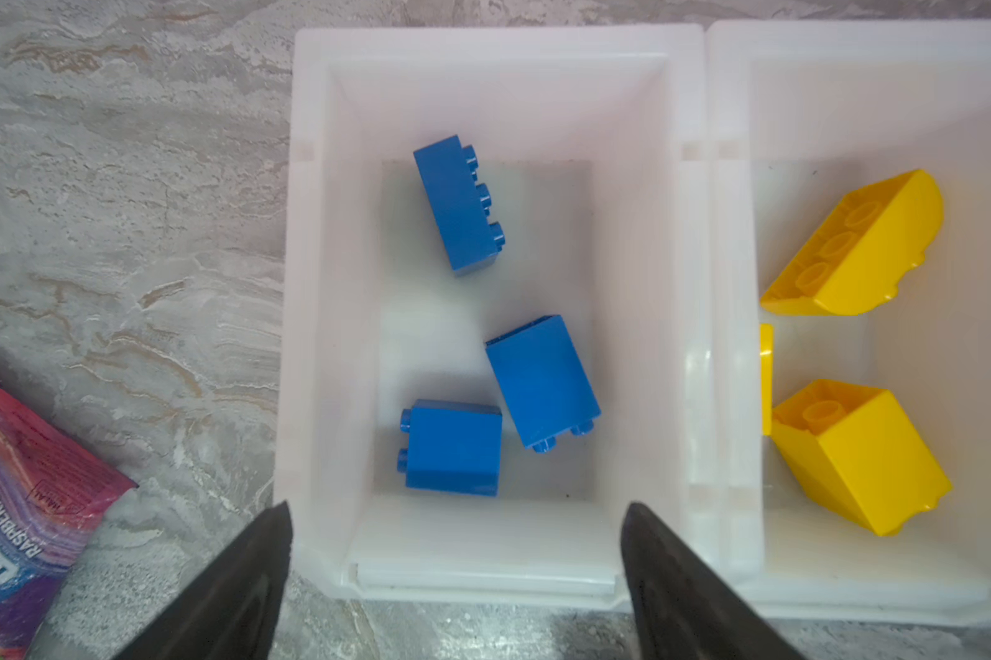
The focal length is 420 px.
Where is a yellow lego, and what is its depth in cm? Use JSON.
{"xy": [843, 275], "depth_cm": 15.7}
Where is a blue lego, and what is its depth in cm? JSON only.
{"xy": [549, 396], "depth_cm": 15.7}
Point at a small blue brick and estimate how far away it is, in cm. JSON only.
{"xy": [449, 458], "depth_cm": 17.3}
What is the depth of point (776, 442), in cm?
18.3
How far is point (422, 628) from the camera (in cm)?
18.7
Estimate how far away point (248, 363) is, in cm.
19.8
